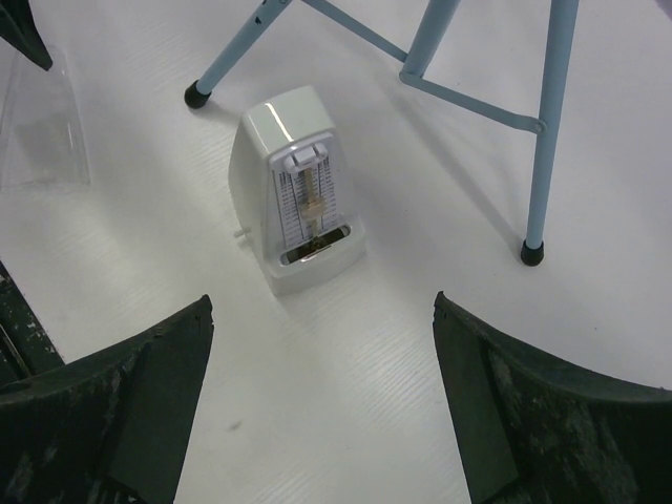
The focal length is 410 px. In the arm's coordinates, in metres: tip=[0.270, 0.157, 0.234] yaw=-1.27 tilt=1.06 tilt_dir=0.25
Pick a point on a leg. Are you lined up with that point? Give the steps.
Leg: at (532, 246)
Going straight down, the gripper lands at: (310, 322)
Error right in the picture ≈ 0.197 m
Error up in the picture ≈ 0.064 m
Picture right, in the arm's axes = (cos(yaw), sin(yaw)) = (cos(-1.27), sin(-1.27)) = (0.296, -0.955)
Picture up, in the arm's axes = (-sin(yaw), cos(yaw)) = (0.955, 0.296)
Move = error right * picture right + error up * picture up = 0.197 * (0.296, -0.955) + 0.064 * (0.955, 0.296) = (0.119, -0.169) m
New position = tip + move = (0.270, 0.157) + (0.119, -0.169) = (0.389, -0.012) m
Length of the move = sqrt(0.119^2 + (-0.169)^2) = 0.207 m
Lined up (within 0.02 m)? 0.207 >= 0.02, so no
